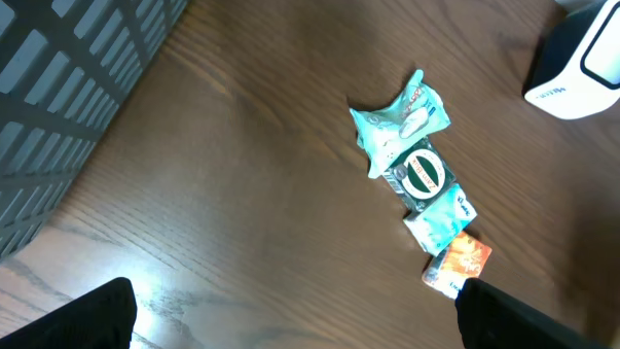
the orange packet left-right relation to gripper: right
TCP advance needed to reach the orange packet: 23.1 cm
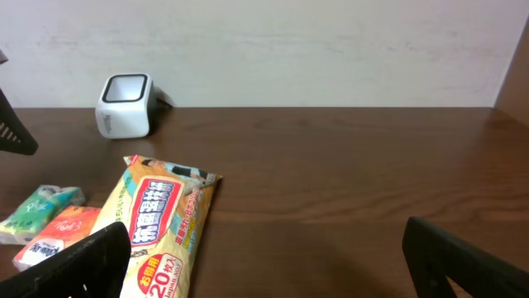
the white barcode scanner left-right relation to gripper: left
TCP advance needed to reach the teal packet: 17.7 cm
